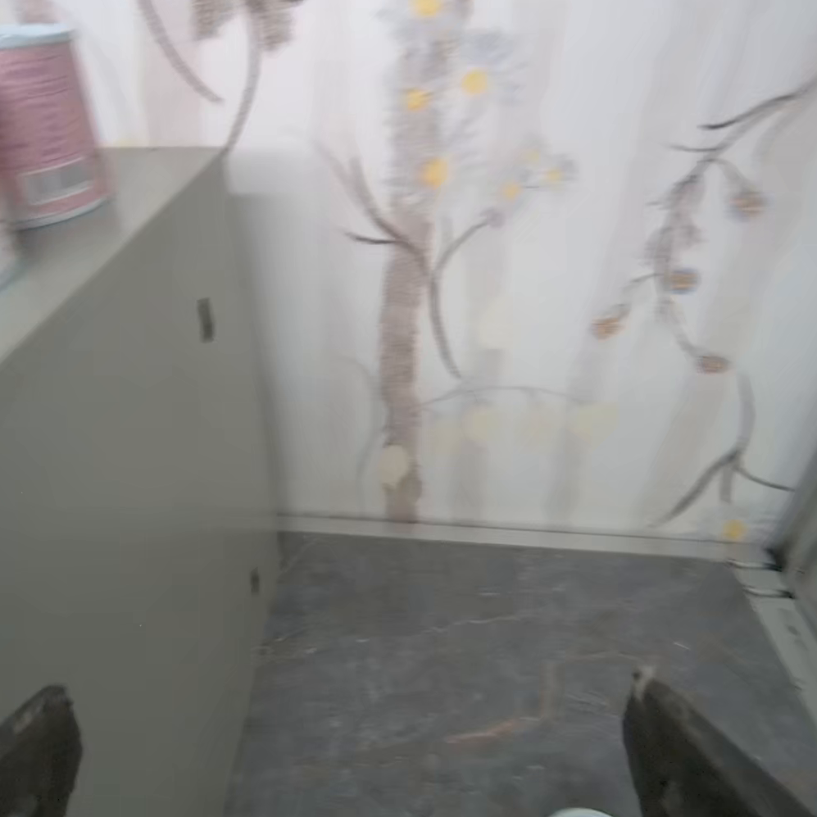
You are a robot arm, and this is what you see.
What vertical jog, in the end effector's frame, puts the fingertips in line with the pink can, in inches? A rough figure will do. Spell it out.
Answer: Up four inches.
How far does the pink can sit to either side of the jaws, in inches? A rough figure will do. Spell it out.
Answer: Left five inches.
How far forward must the end effector still travel before its fingertips draw level with the pink can, in inches? A rough figure will do. Spell it out.
Answer: Seven inches.
